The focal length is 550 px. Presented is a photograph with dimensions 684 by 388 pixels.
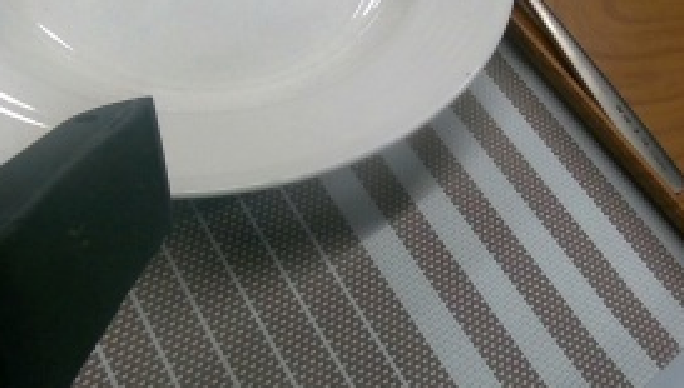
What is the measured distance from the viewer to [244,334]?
156 millimetres

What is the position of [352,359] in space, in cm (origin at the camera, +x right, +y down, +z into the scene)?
(0.3, 4.6, 15.6)

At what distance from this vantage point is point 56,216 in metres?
0.066

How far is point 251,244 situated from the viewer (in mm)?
167

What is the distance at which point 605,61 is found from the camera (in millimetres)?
207

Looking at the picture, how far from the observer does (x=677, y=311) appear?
0.555 ft

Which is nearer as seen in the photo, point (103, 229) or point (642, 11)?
point (103, 229)

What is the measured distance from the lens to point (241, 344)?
15.5 centimetres

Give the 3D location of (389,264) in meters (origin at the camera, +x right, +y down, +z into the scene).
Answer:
(0.015, 0.021, 0.168)

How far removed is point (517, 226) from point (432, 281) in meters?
0.036

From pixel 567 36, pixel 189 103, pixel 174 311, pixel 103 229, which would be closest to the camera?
pixel 103 229

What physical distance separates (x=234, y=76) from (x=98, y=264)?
12.0 cm

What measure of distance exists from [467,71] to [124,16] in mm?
118

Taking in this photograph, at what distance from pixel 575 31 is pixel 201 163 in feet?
0.526

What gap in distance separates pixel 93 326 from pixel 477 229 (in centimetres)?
12.6

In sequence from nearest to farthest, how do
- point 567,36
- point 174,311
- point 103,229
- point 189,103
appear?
point 103,229 → point 174,311 → point 189,103 → point 567,36

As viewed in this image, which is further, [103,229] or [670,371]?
[670,371]

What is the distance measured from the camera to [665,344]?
0.164 m

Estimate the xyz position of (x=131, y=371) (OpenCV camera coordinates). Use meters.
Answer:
(-0.054, 0.046, 0.150)

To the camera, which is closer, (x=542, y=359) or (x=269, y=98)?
(x=542, y=359)

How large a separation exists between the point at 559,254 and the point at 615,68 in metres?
0.086

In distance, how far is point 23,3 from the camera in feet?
0.606

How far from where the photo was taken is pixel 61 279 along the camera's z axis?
69mm
